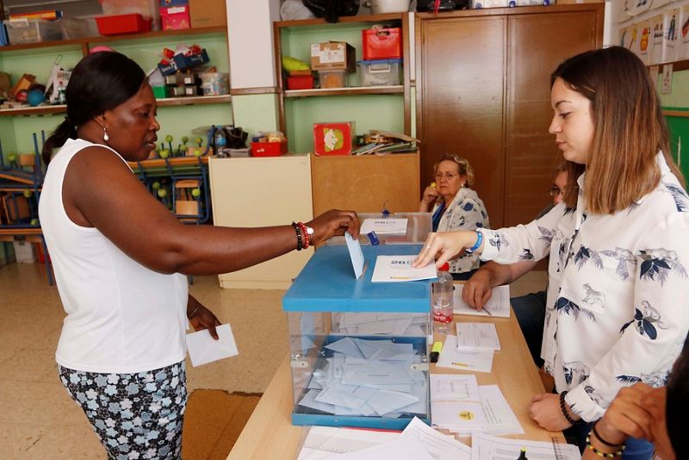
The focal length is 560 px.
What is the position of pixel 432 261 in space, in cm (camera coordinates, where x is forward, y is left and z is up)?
(131, -21, -7)

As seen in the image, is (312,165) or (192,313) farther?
(312,165)

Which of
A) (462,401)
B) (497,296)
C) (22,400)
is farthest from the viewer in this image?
(22,400)

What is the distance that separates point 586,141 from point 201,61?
403 cm

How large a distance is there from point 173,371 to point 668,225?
44.4 inches

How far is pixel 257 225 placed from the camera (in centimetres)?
425

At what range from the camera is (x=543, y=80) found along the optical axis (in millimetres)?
4266

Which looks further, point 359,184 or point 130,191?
point 359,184

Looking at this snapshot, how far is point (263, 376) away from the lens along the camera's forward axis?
292 centimetres

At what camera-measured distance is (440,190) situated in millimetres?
3367

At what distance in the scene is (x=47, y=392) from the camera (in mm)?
2850

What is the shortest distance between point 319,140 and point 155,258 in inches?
123

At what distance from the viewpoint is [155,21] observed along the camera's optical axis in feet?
15.3

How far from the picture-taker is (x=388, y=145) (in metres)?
4.12

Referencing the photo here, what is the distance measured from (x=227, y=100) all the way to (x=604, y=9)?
2.95 m

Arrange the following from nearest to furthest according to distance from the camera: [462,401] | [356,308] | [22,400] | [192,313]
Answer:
[356,308]
[462,401]
[192,313]
[22,400]

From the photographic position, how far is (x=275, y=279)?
432 cm

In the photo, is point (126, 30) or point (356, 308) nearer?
point (356, 308)

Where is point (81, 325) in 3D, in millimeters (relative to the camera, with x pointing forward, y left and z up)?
(1291, 606, -219)

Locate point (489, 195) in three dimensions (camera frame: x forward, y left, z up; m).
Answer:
(4.51, -1.17, 0.28)

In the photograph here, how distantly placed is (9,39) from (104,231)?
4.76 m

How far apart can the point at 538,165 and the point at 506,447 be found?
11.8 feet

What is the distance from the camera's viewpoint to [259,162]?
4195mm
